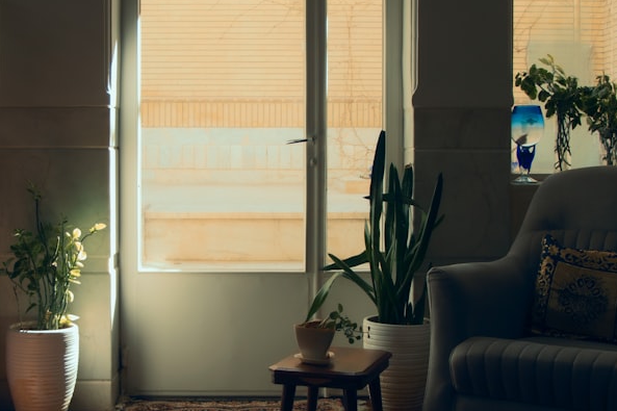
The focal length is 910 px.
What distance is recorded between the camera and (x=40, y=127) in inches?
142

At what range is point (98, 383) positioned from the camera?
144 inches

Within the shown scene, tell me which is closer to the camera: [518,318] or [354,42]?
[518,318]

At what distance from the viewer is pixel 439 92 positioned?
12.2ft

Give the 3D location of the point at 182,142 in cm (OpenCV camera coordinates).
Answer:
(-54, -27, 390)

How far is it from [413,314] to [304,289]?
0.58 m

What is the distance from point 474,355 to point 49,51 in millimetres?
2042

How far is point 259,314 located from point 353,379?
45.3 inches

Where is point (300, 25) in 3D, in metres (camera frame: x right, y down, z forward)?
(-0.04, -0.78, 3.93)

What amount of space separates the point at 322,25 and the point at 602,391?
1.99 meters

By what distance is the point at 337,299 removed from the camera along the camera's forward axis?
13.0 ft

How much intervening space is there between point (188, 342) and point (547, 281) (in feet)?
5.12

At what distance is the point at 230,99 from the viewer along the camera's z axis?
3909 millimetres

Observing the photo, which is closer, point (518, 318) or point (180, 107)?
point (518, 318)

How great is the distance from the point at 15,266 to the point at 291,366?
1.17 meters

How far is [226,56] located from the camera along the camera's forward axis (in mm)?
3905

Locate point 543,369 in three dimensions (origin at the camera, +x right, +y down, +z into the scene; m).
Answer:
(0.70, 0.49, 2.74)

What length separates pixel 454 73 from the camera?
3725 millimetres

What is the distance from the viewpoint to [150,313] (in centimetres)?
390

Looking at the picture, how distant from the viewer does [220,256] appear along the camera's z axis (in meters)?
3.92
